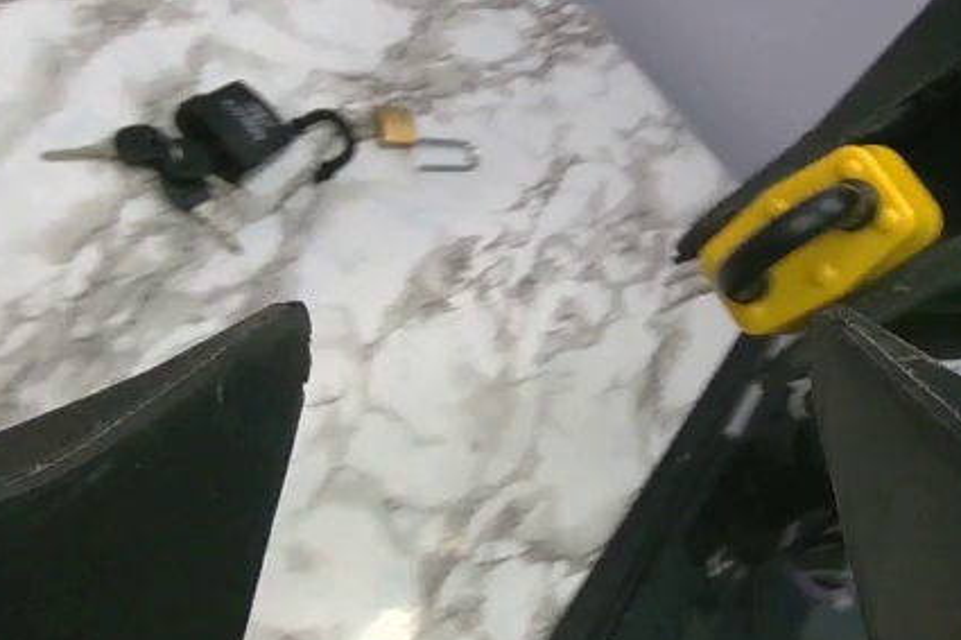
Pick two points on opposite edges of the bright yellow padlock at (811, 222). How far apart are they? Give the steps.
True size: about 2.9 cm
Edge pixels: (785, 180), (852, 290)
Size in the image = sqrt((852 - 785)^2 + (290 - 180)^2) = 129 px
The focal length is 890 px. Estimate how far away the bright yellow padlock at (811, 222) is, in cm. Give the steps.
Distance = focal length * true size / size in the image = 890 * 2.9 / 129 = 20.0 cm
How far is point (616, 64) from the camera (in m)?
0.84
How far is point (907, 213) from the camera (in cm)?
18.0
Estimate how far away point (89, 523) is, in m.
0.09
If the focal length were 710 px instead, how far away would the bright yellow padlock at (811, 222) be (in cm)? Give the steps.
Distance = focal length * true size / size in the image = 710 * 2.9 / 129 = 16.0 cm
